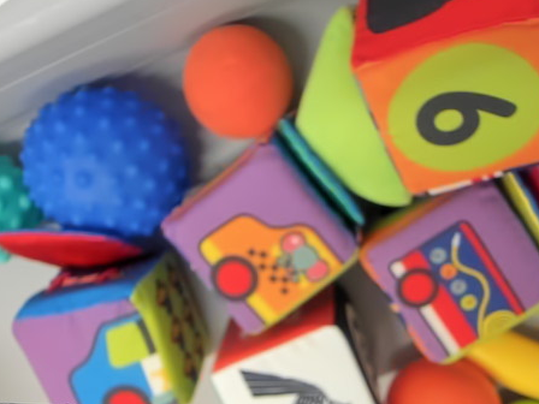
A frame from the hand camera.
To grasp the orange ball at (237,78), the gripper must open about 57 millimetres.
